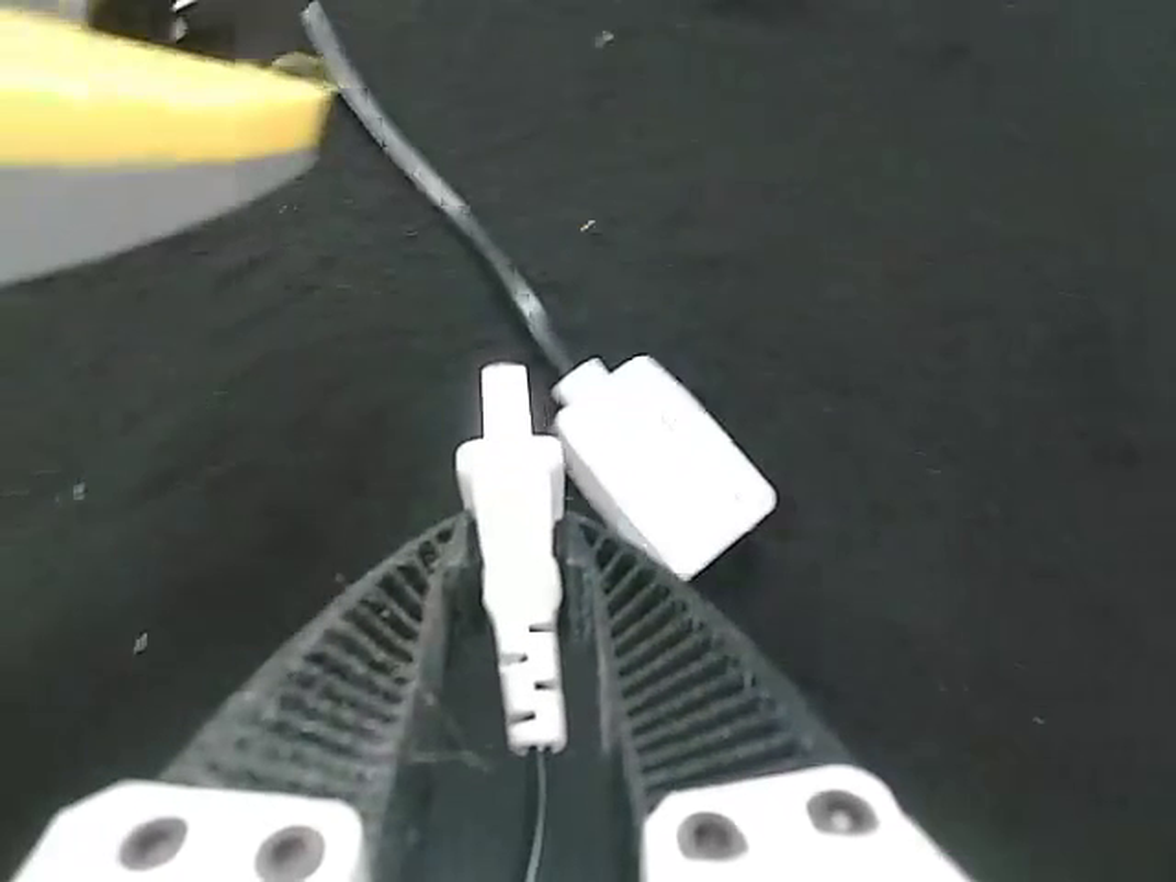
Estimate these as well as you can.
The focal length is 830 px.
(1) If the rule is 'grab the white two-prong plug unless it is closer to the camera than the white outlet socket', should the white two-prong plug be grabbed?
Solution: no
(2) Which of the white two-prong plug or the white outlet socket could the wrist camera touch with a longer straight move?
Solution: the white outlet socket
